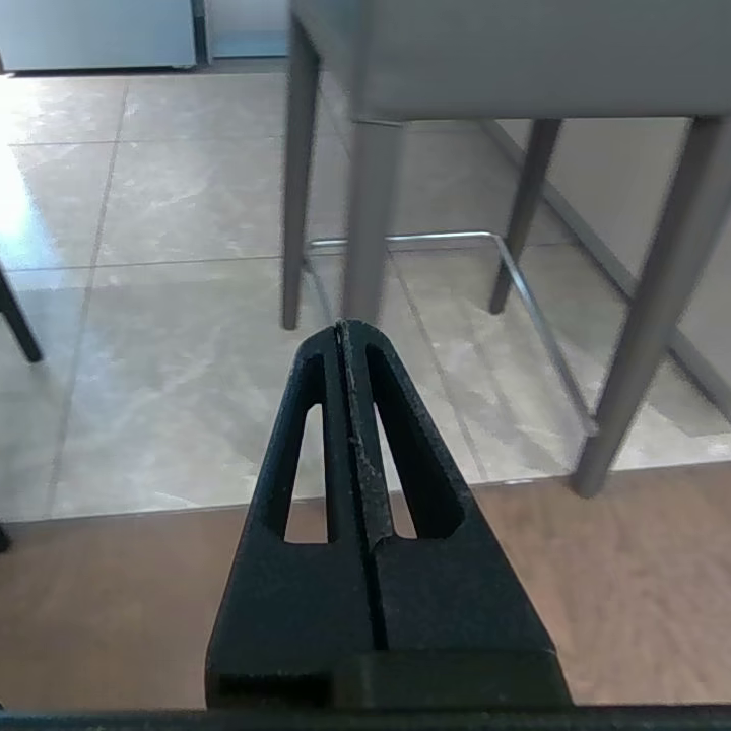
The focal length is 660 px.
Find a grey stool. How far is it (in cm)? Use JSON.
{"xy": [549, 62], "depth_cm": 52.8}
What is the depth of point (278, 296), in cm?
128.0
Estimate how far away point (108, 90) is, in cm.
207.5
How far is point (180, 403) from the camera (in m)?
1.060
